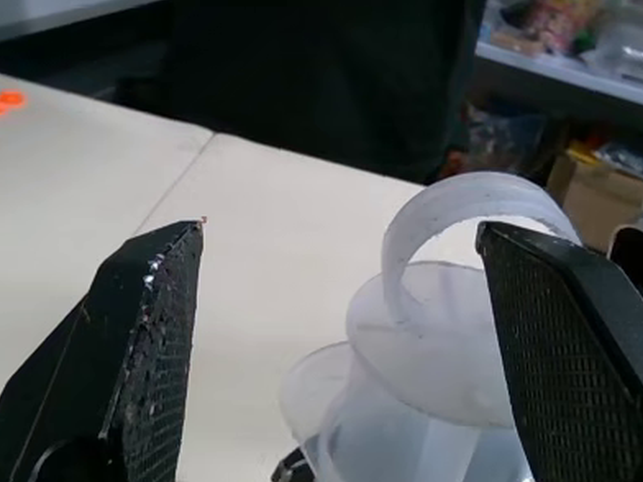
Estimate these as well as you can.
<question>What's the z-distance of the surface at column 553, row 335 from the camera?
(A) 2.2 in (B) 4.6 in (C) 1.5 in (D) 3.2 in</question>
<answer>(D)</answer>
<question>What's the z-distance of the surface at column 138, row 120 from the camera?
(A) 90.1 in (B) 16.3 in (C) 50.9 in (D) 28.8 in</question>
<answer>(D)</answer>
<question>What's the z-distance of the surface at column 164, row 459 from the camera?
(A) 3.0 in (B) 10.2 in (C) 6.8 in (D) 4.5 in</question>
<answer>(A)</answer>
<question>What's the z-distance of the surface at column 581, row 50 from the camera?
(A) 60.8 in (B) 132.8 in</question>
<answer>(A)</answer>
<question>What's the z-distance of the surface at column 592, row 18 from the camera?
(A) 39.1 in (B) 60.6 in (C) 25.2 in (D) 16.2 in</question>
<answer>(B)</answer>
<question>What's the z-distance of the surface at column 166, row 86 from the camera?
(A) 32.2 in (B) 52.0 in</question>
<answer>(A)</answer>
